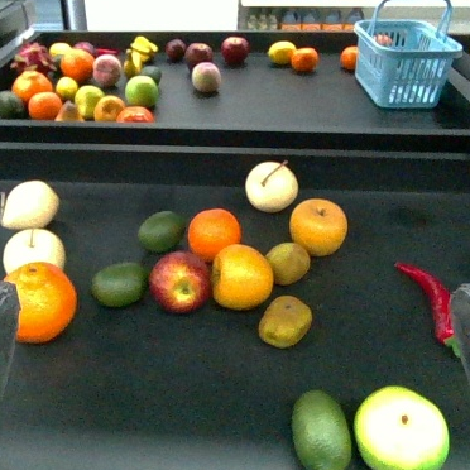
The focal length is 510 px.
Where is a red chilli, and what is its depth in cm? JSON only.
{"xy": [437, 296], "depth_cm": 66.8}
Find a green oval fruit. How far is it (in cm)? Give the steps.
Position in the image: (321, 433)
Edge pixels: (293, 443), (349, 429)
Size in pixels = sqrt((349 - 293)^2 + (443 - 429)^2) = 58 px
Real size ≈ 5.7 cm
Distance from the camera = focal length * real size / size in pixels = 510 * 5.7 / 58 = 50.1 cm
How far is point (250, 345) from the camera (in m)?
0.623
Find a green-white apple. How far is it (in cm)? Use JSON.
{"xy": [401, 433], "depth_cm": 46.9}
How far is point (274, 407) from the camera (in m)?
0.551
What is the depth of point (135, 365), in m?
0.598
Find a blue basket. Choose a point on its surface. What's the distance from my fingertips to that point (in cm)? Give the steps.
Where the fingertips would meet: pixel (229, 302), depth ≈ 10.0 cm
Blue basket: pixel (401, 62), depth ≈ 132.2 cm
Forward = object depth - fingertip depth = 132.2 - 10.0 = 122.2 cm
Right of the fingertips ≈ 55.0 cm
Down from the fingertips ≈ -35.8 cm
Distance = sqrt(forward^2 + right^2 + down^2) = sqrt(122.2^2 + 55.0^2 + (-35.8)^2) = 138.7 cm
